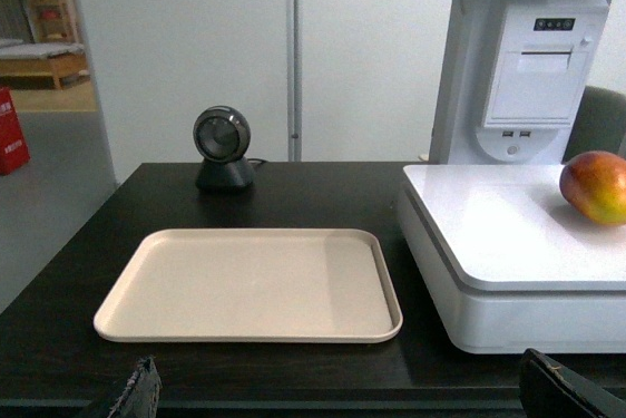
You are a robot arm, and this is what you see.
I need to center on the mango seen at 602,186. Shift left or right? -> right
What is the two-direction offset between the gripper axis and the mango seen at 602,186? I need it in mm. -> right by 275; down by 77
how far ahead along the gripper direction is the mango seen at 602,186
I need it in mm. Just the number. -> 313
